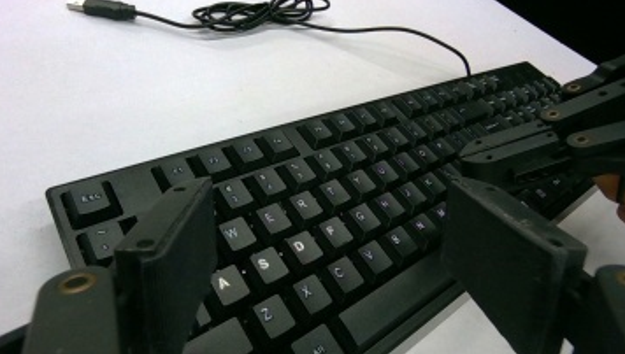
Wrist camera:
less depth (the spot at (337, 95) vs the spot at (309, 279)): the spot at (309, 279)
measured depth of the letter rows at (315, 246): 172 mm
depth of the spot at (573, 148): 165 mm
viewer distance to the spot at (525, 184): 188 mm
